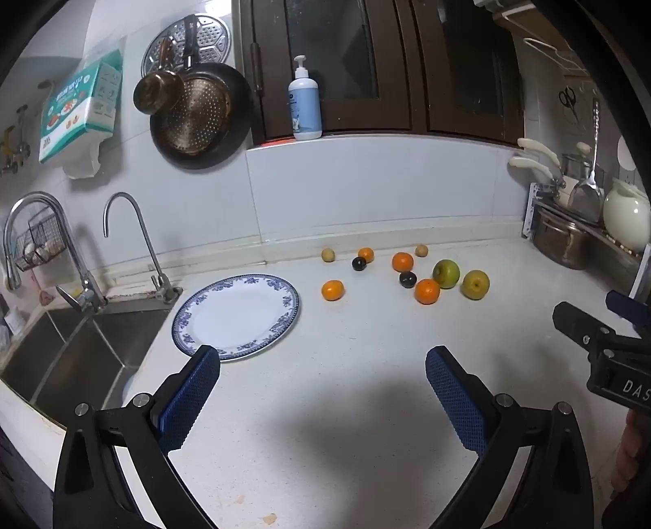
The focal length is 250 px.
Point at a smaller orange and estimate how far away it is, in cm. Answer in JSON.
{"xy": [426, 292], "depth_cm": 35.7}
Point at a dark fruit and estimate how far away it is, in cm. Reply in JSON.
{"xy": [407, 278], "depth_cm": 40.4}
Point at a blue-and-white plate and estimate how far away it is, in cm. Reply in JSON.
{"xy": [238, 315], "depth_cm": 38.5}
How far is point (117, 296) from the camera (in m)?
0.495
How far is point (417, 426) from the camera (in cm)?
20.6
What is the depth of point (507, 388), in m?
0.215
